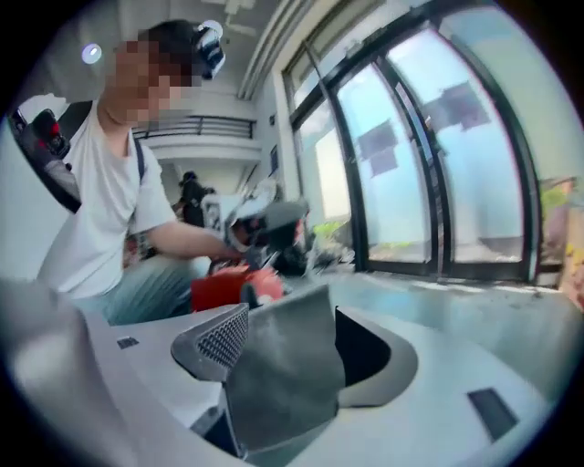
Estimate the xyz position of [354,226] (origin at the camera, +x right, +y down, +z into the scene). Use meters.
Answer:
(0.724, -0.115, 1.494)

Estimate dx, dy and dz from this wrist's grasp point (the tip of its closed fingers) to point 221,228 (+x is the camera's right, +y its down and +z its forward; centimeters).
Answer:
(-10.3, -6.6, 9.5)

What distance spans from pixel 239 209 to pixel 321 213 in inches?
77.11

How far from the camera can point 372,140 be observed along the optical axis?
3.832ft

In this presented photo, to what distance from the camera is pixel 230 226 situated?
191 mm

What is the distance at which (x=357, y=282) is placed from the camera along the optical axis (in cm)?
123.4

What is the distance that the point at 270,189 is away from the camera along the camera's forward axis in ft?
7.272

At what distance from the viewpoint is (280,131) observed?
205.5 cm

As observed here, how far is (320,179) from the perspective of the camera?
1950 millimetres

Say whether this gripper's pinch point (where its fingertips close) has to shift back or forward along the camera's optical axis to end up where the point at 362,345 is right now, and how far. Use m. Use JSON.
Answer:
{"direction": "back", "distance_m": 0.041}

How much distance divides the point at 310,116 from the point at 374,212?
6.215 ft

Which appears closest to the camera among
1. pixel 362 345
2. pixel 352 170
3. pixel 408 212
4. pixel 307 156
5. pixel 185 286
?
pixel 362 345

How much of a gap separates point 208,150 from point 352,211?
2948 millimetres

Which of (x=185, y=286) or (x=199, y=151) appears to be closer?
(x=185, y=286)

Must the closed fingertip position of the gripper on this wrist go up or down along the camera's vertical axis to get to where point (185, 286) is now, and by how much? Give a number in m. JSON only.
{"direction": "down", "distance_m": 0.092}

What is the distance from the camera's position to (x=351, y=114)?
1.260m

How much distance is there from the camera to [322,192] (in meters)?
1.973

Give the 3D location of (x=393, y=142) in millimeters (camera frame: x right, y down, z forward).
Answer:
(982, -903, 985)

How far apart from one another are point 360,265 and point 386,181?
3.143 feet

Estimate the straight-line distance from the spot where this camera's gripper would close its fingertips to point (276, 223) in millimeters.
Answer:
102

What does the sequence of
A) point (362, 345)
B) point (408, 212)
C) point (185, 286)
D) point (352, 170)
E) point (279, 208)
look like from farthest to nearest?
point (352, 170) > point (408, 212) > point (185, 286) > point (279, 208) > point (362, 345)

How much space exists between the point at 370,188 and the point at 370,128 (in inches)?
26.84

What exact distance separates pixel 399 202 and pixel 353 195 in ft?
1.658

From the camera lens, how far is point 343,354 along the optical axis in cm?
8.2

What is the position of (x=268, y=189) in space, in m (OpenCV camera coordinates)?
(-0.385, -0.805, 2.241)

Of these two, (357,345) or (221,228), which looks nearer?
(357,345)
